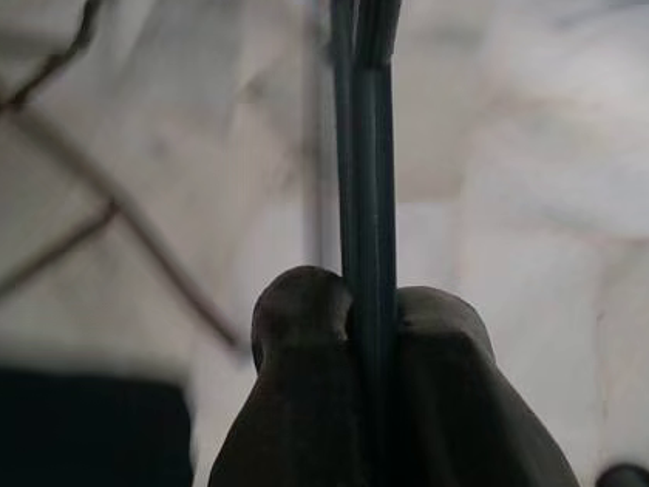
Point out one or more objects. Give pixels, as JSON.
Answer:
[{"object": "thin dark hanger", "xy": [366, 91]}]

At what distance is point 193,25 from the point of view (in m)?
0.939

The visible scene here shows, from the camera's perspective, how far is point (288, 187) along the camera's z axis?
0.833m

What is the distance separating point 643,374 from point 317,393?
66.7 centimetres

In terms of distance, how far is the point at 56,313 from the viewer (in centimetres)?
92.4

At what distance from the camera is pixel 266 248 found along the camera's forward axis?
2.710 ft

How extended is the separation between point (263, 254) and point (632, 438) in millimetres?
478

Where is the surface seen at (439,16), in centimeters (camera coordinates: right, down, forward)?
(14.7, -29.1, 82.0)

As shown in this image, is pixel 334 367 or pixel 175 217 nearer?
pixel 334 367

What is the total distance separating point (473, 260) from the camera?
0.726 meters

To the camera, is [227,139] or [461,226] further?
[227,139]

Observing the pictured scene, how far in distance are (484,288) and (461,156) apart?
0.163 metres

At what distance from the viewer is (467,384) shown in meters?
0.066

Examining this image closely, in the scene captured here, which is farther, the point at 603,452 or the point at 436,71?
the point at 436,71

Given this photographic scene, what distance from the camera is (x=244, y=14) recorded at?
90.8cm

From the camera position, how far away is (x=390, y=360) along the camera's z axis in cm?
7.4

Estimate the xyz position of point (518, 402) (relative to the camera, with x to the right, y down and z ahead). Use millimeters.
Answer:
(21, 17, 66)

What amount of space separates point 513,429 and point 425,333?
0.057 ft
